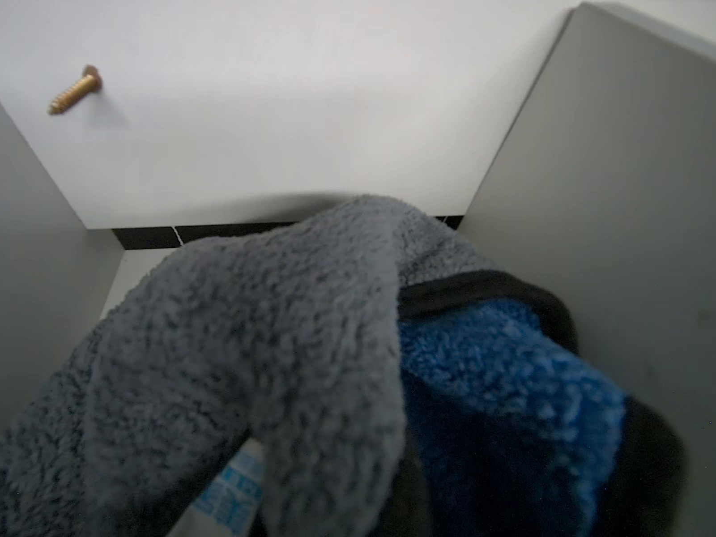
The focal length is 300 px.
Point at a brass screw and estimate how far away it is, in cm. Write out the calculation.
Position in the image: (74, 91)
Endpoints: (57, 114), (98, 72)
Apparent size = √((98 - 57)² + (114 - 72)²) = 59 px
True size ≈ 1.7 cm
Depth = focal length × true size / apparent size = 300 × 1.7 / 59 = 8.6 cm
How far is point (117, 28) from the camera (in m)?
0.084
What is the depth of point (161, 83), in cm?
9.3
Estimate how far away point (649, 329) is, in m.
0.074
